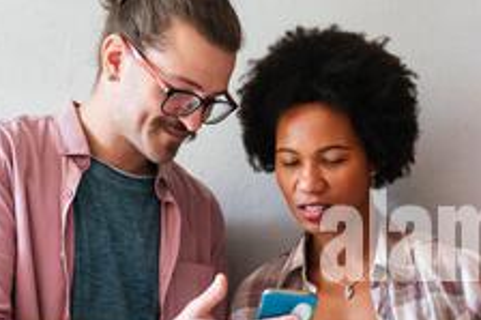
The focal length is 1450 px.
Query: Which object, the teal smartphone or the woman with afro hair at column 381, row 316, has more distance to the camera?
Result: woman with afro hair
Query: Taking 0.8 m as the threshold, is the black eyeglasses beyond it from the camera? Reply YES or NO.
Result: YES.
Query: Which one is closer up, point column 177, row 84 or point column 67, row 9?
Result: point column 177, row 84
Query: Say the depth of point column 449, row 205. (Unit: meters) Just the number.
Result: 2.32
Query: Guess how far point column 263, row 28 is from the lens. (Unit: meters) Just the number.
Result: 2.31
